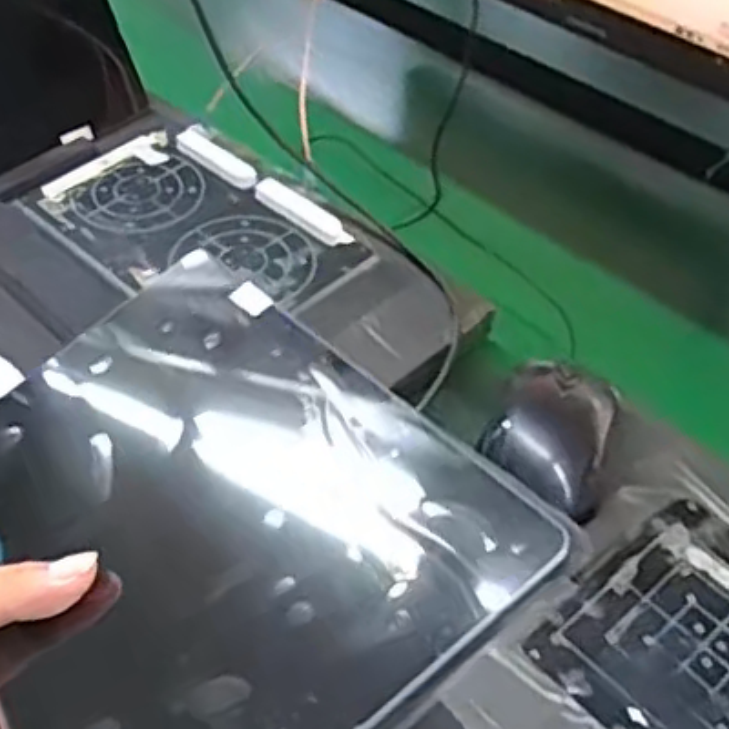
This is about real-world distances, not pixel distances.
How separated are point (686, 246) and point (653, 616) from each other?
45.9 centimetres

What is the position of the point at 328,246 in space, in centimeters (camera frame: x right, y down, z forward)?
(-2.3, -7.4, 63.3)

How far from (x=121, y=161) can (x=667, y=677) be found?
464mm

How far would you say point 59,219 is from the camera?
64.3 centimetres

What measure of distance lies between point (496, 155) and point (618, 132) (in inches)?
4.73

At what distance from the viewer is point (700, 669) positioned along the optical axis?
47.4 cm

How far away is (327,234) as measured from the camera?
2.092 feet

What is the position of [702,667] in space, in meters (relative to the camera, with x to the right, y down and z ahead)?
(0.145, 0.131, 0.475)

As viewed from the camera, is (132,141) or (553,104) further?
(553,104)

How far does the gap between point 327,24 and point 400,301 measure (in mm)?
422

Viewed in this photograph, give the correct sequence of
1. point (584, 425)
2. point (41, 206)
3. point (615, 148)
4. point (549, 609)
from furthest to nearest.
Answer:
point (615, 148), point (41, 206), point (584, 425), point (549, 609)

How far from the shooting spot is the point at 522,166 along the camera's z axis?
94.2cm

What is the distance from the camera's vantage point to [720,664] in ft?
1.56

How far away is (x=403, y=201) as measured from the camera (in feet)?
2.23

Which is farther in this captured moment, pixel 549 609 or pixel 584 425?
pixel 584 425

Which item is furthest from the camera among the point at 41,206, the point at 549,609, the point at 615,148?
the point at 615,148

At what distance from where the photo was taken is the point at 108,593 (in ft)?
1.15

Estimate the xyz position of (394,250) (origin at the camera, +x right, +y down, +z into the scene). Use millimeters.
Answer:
(18, -74, 656)

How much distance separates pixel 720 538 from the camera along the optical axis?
0.52 meters

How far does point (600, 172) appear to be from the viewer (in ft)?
2.95

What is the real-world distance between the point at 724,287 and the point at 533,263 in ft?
0.63

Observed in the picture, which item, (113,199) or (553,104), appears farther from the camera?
(553,104)

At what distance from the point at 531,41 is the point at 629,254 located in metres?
0.20
